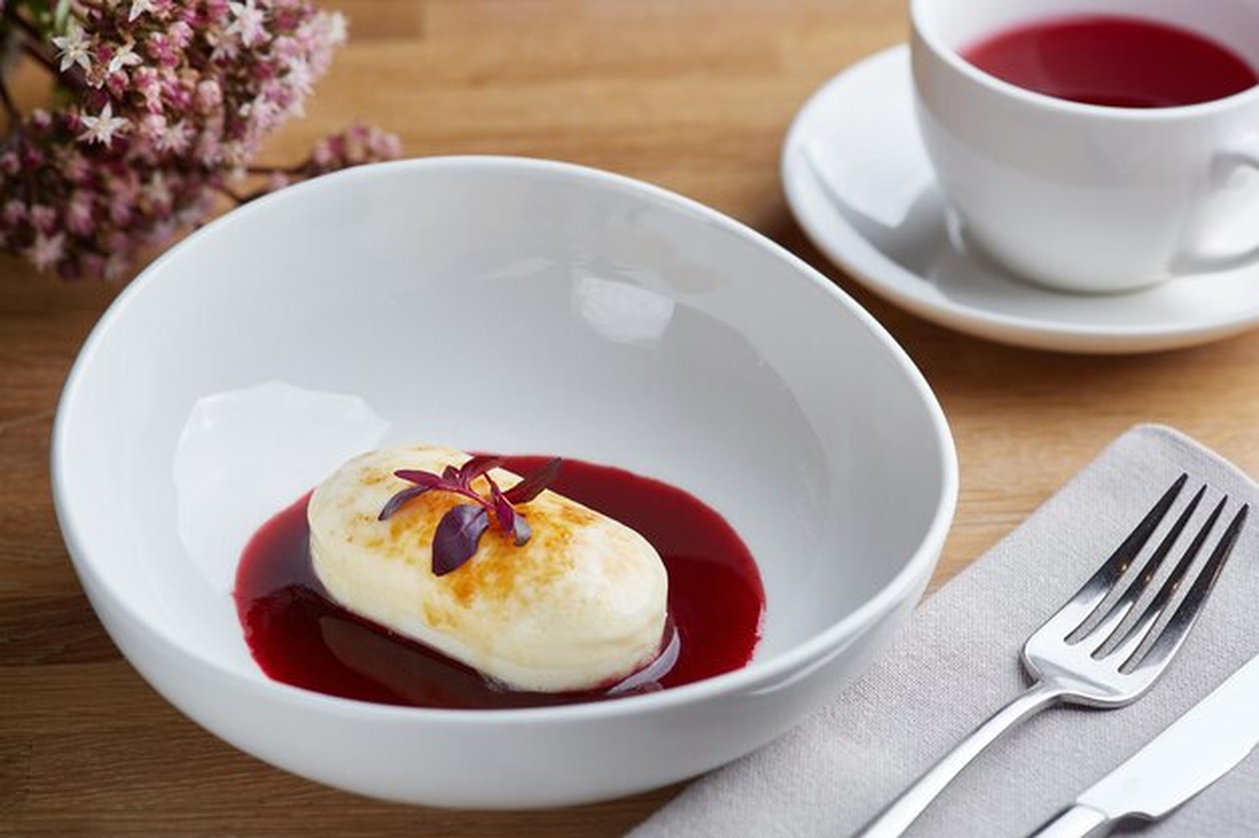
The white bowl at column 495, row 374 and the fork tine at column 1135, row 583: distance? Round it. approx 16 cm
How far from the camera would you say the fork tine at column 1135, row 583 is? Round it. 56 cm.
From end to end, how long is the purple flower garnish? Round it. Roughly 4 cm at its longest.
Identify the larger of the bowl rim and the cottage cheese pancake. The bowl rim, by longest dimension.
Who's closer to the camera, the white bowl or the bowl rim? The bowl rim sits closer.
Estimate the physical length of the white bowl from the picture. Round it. 21 cm.
